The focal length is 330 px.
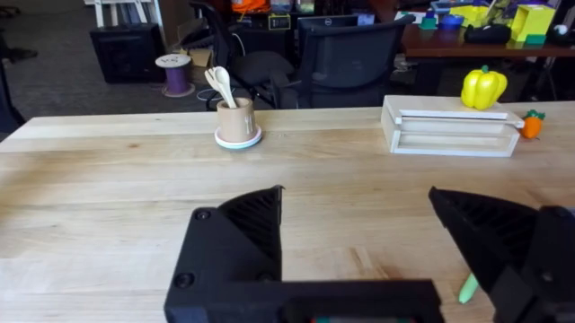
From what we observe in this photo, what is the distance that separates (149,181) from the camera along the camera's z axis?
0.457 m

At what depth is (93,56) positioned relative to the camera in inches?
150.09

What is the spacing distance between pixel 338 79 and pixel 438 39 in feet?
1.745

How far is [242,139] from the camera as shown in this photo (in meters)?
0.510

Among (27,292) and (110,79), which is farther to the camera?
(110,79)

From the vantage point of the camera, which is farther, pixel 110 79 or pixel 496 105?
pixel 110 79

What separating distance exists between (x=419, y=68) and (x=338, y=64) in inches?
15.03

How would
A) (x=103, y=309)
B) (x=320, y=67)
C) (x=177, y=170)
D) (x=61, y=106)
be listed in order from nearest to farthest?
(x=103, y=309)
(x=177, y=170)
(x=320, y=67)
(x=61, y=106)

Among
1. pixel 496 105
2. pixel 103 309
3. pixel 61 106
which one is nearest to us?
pixel 103 309

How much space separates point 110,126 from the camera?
58.0 centimetres

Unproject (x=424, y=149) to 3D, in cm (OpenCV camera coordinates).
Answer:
(21.2, -2.4, 49.6)

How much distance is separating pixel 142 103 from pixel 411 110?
2.798m

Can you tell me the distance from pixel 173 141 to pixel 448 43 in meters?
1.407

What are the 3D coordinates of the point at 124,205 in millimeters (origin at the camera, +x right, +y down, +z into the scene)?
(-206, 53, 420)

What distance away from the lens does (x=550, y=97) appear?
212.2 centimetres

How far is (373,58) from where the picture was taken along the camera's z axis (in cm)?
142.4

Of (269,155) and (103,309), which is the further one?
(269,155)

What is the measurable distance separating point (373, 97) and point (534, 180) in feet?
3.908

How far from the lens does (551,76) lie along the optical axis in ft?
6.941

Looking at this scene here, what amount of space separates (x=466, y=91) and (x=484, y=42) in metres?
1.204

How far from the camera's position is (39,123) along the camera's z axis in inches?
23.40

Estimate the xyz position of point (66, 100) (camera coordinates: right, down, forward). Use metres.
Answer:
(-1.947, -0.570, 2.909)

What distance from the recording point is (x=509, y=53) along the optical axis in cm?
141.9
